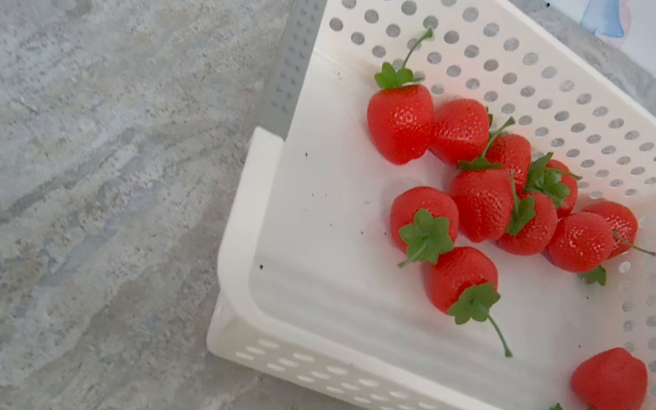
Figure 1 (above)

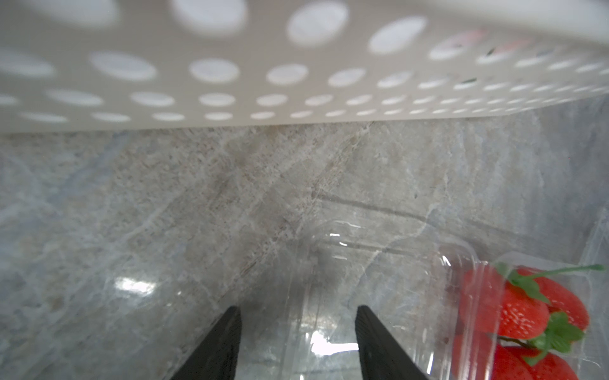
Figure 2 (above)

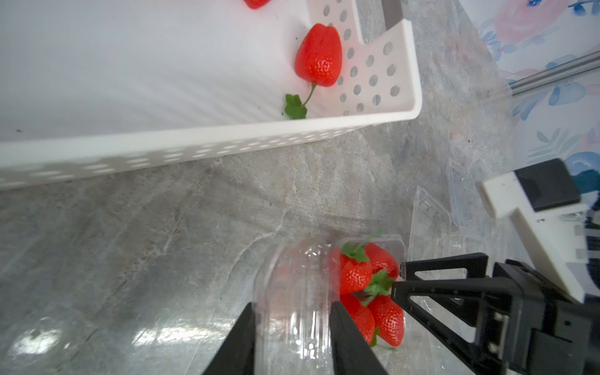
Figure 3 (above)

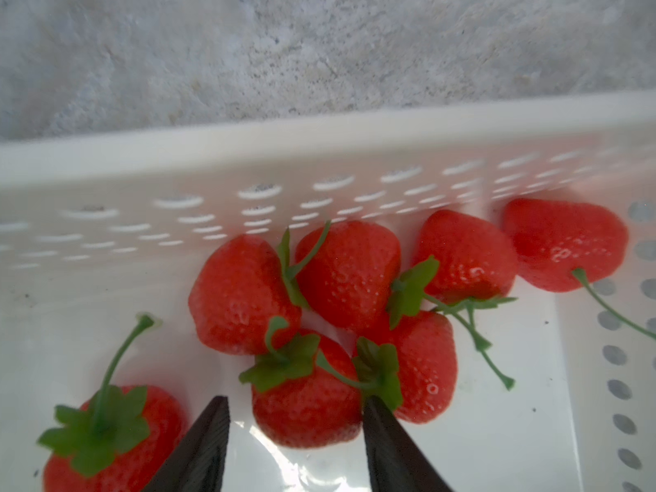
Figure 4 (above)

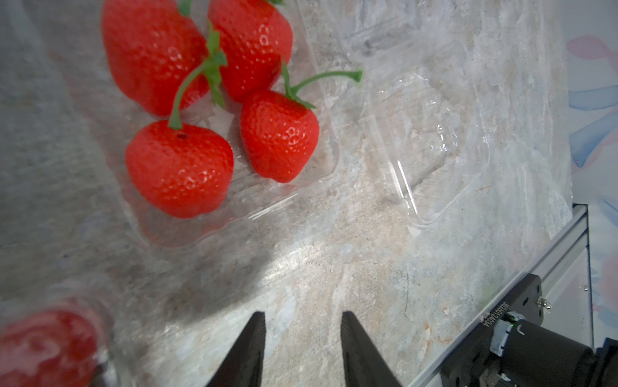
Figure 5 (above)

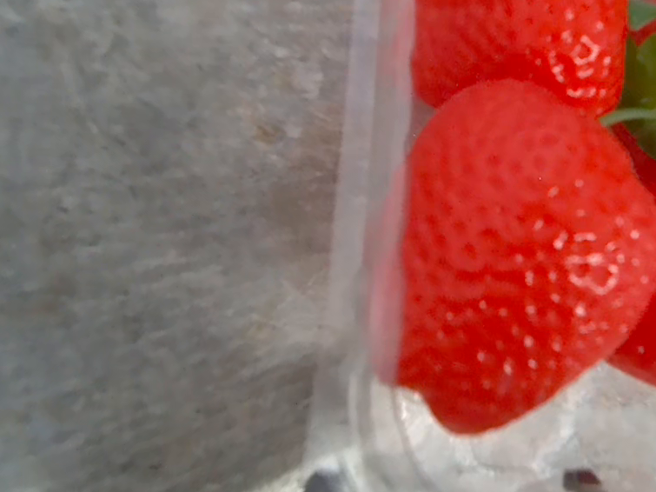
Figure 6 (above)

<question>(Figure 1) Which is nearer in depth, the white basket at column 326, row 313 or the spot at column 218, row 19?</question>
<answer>Pretty sure it's the white basket at column 326, row 313.</answer>
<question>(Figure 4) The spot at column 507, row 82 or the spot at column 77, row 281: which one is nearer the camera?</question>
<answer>Should be the spot at column 77, row 281.</answer>
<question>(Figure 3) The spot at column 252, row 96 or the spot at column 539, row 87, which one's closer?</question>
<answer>The spot at column 252, row 96 is closer to the camera.</answer>
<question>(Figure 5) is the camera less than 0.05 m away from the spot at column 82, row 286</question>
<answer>No.</answer>
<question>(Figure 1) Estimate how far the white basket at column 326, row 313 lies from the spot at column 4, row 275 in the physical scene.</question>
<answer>Roughly 0.14 m in a straight line.</answer>
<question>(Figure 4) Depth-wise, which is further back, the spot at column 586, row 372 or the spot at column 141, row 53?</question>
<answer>The spot at column 586, row 372 sits farther back.</answer>
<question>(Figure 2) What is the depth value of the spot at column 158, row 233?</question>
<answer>Its depth is about 0.09 m.</answer>
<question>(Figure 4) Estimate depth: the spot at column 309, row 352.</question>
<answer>Estimated at 0.09 m.</answer>
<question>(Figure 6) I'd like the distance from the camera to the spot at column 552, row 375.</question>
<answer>The spot at column 552, row 375 sits about 0.08 m away.</answer>
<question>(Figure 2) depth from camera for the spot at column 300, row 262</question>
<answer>I'd estimate 0.11 m.</answer>
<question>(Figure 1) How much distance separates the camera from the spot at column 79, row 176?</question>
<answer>0.22 m from the camera.</answer>
